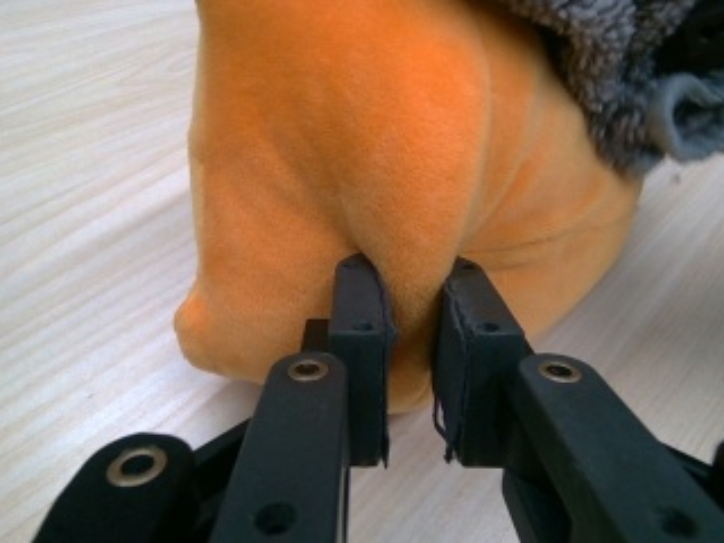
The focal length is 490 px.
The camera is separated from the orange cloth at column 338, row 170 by 88 millimetres.
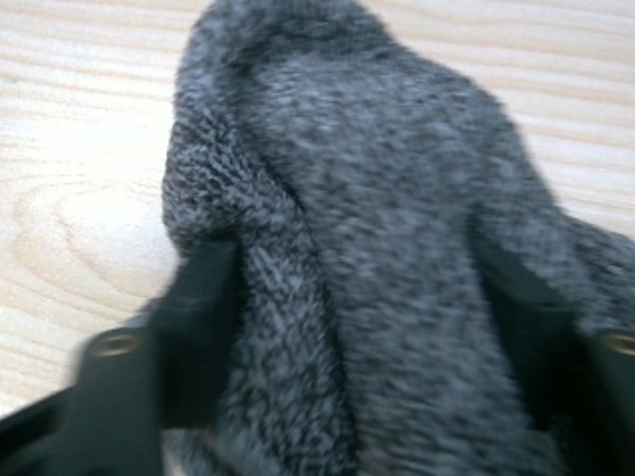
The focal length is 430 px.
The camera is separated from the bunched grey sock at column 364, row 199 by 84 millimetres.
